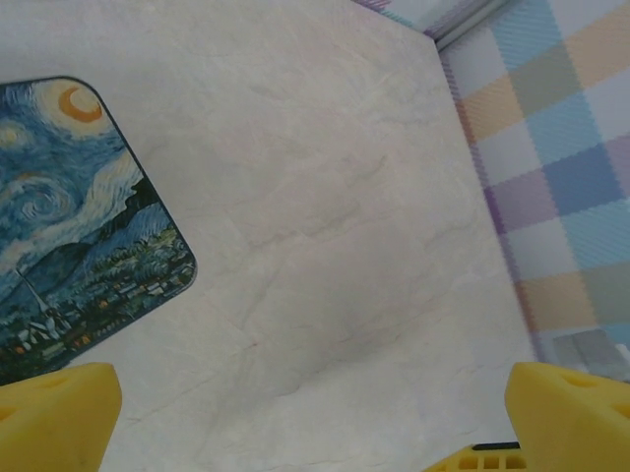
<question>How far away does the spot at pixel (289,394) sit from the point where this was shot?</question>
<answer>12.4 inches</answer>
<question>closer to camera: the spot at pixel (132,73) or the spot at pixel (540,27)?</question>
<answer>the spot at pixel (132,73)</answer>
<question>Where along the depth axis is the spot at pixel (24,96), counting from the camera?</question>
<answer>7.2 inches</answer>
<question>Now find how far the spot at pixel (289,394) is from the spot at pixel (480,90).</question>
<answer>25.3 inches</answer>
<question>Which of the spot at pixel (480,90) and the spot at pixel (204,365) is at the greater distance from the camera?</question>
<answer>the spot at pixel (480,90)</answer>
